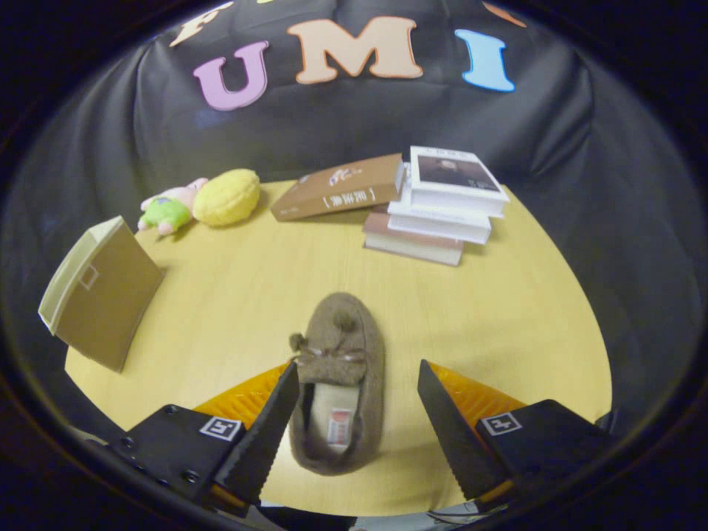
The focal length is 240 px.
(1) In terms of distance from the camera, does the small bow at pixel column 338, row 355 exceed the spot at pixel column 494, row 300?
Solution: No.
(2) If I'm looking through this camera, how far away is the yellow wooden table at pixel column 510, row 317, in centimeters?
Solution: 28
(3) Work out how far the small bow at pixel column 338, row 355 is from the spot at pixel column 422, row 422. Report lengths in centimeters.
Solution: 13
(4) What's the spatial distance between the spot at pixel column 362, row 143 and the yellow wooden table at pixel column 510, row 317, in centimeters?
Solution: 64
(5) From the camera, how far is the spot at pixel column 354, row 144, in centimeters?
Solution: 64
